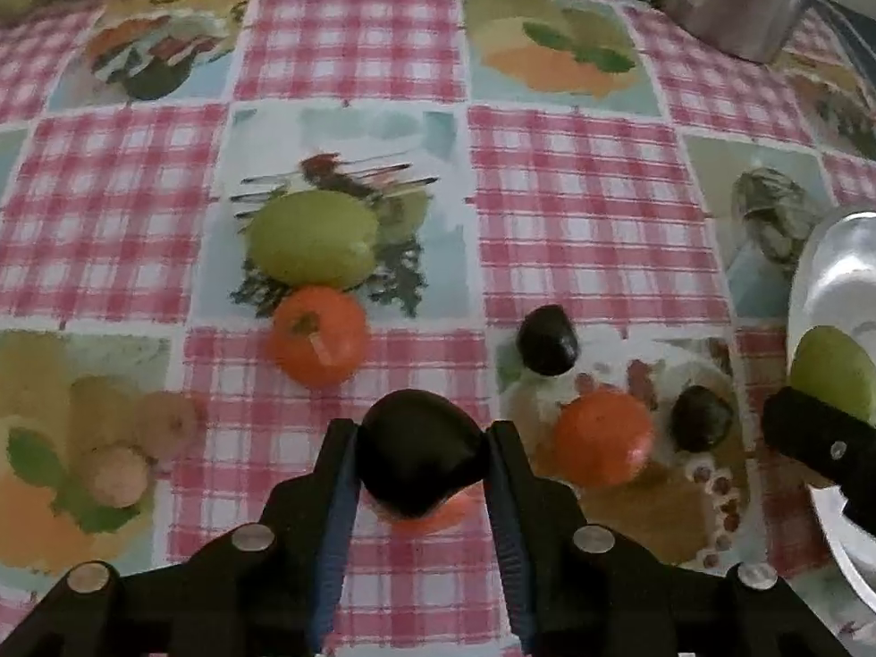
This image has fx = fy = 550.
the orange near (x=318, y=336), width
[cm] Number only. 3.4
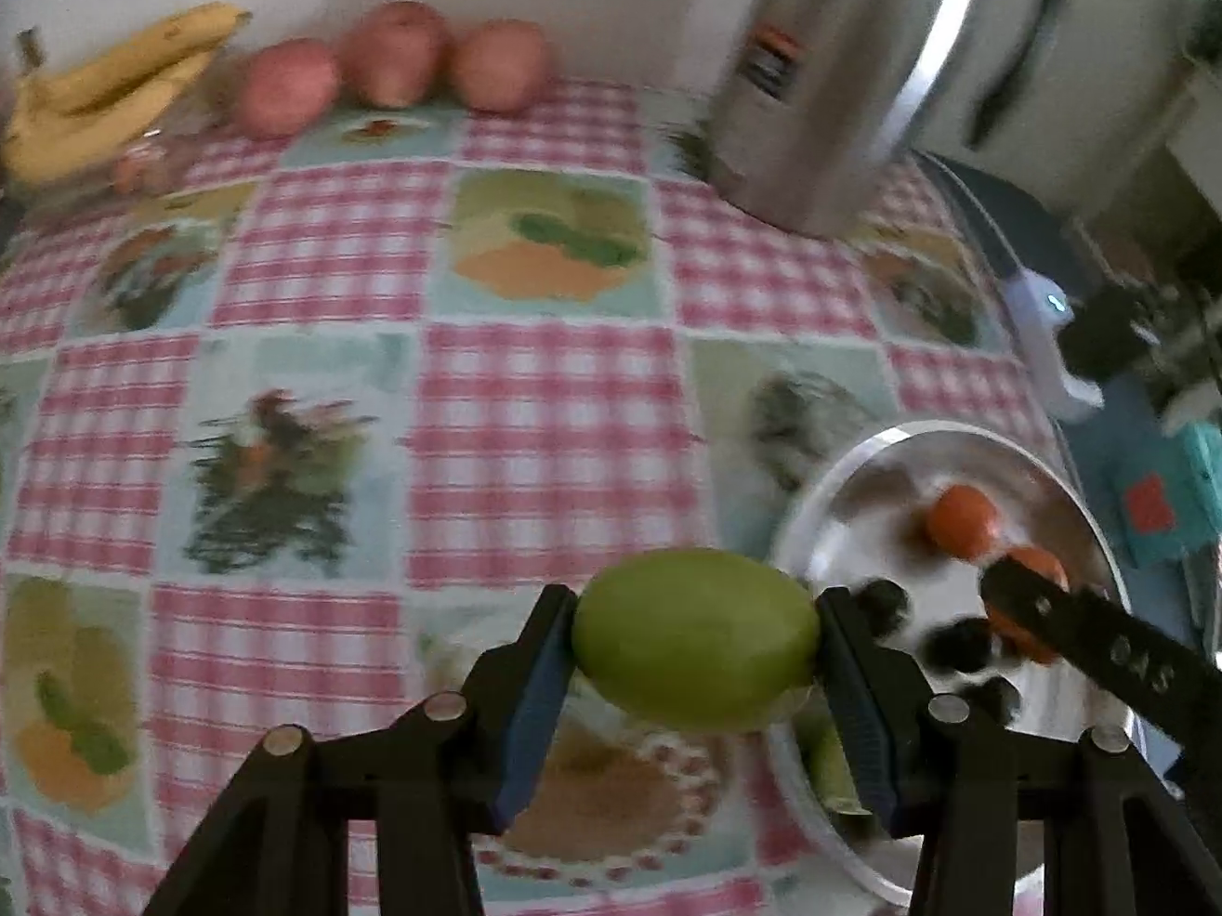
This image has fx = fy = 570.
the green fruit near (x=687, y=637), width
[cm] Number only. 4.6
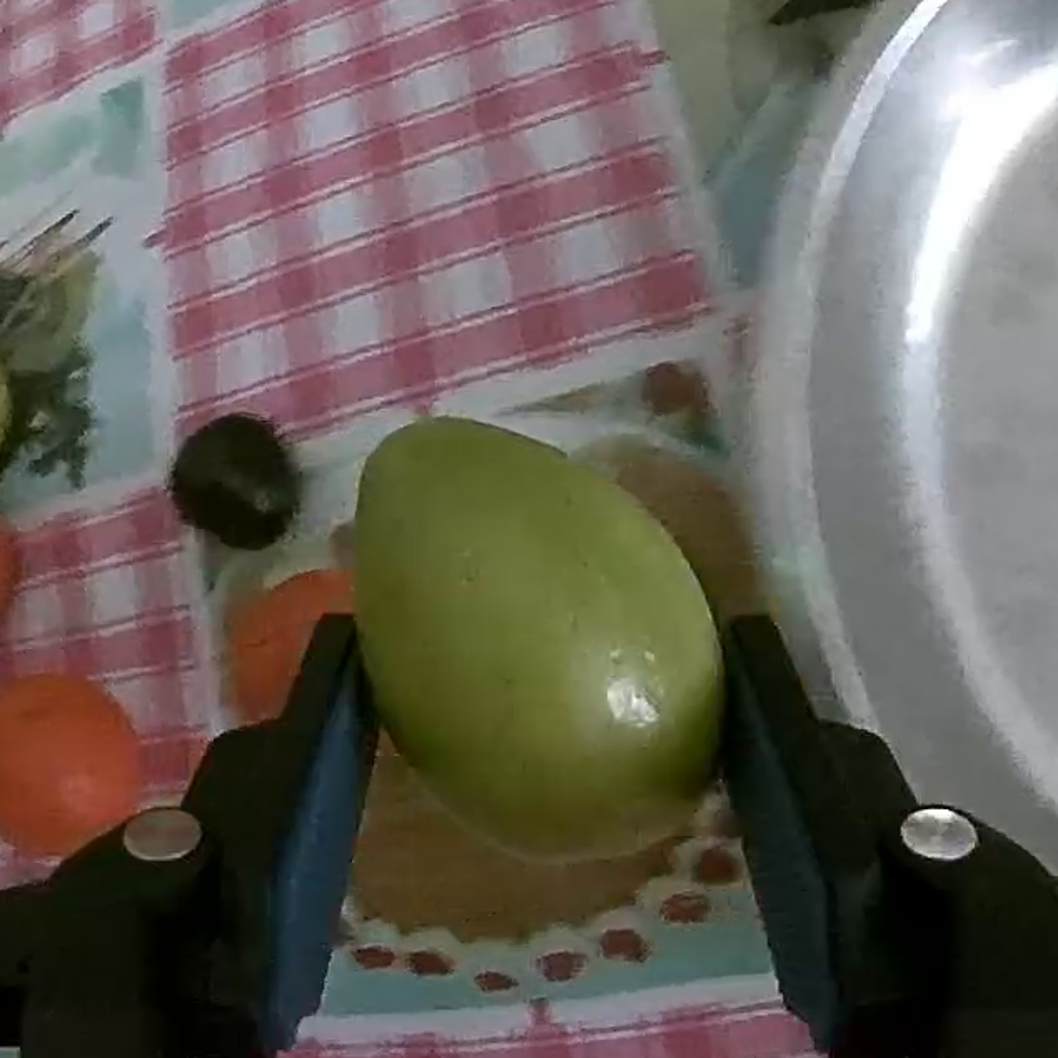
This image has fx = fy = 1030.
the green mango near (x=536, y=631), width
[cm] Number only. 3.7
